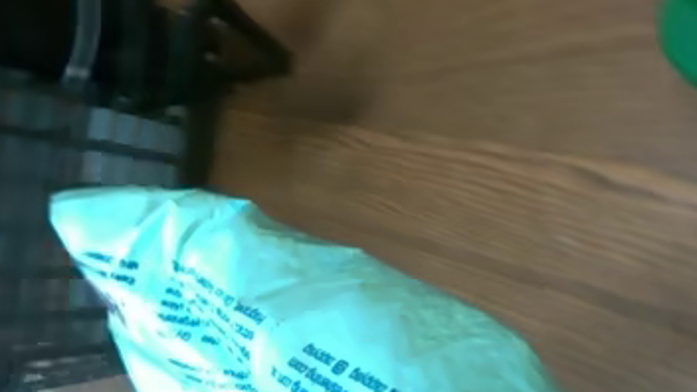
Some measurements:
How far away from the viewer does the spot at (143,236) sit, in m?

Close to 0.110 metres.

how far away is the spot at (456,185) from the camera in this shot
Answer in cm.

It's roughly 43.6 centimetres from the lens.

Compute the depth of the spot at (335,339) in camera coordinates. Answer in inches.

Depth: 3.2 inches.

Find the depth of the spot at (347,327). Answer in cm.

That's 8.3 centimetres.

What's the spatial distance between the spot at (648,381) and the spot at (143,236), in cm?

About 30.5 centimetres apart.

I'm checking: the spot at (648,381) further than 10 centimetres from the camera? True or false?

true

